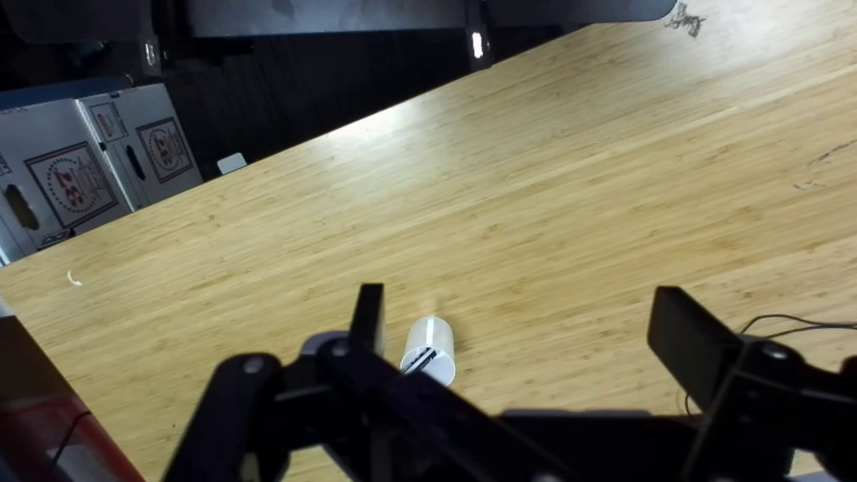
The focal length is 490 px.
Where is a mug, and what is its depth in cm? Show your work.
Location: (442, 337)
Edges: (406, 339), (454, 355)
Size in pixels = sqrt((454 - 406)^2 + (355 - 339)^2) = 51 px
Actual size: about 6.7 cm
Distance from the camera = focal length * actual size / size in pixels = 490 * 6.7 / 51 = 64.4 cm
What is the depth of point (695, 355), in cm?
13.5
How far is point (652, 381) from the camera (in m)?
0.744
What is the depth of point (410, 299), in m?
0.706
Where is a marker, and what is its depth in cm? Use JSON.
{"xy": [422, 359], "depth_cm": 64.6}
